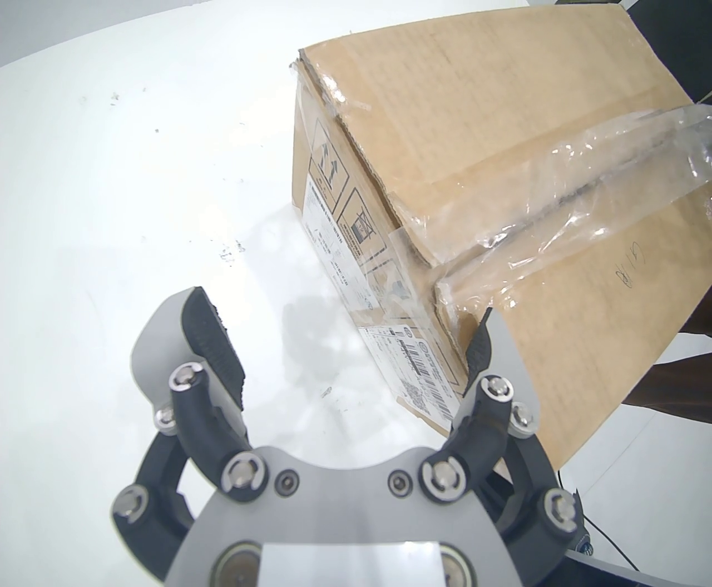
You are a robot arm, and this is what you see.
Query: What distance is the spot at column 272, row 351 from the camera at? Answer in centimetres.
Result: Its depth is about 25.9 cm.
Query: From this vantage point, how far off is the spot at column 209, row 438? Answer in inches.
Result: The camera is 2.6 in from the spot at column 209, row 438.
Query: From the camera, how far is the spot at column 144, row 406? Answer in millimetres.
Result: The depth is 229 mm.
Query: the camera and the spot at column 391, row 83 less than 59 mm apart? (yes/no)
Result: No
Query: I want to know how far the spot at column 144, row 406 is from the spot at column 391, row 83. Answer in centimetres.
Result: It comes to 30.6 cm.
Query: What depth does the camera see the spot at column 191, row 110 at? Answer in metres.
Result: 0.259 m from the camera.
